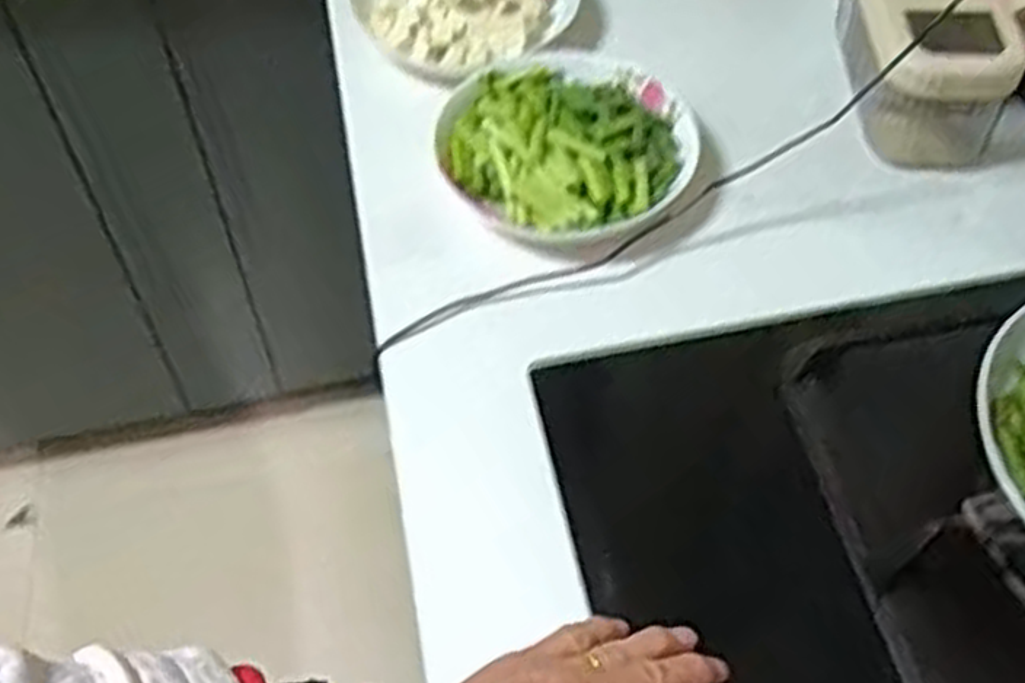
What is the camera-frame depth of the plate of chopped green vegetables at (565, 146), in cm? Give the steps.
Opposite edges: (433, 149), (701, 149)
True span across the line of sight ≈ 18.7 cm
Apparent span = 701 − 433 = 268 px
Focal length ≈ 1070 px
Distance = focal length × true span / apparent span = 1070 × 18.7 / 268 = 74.7 cm
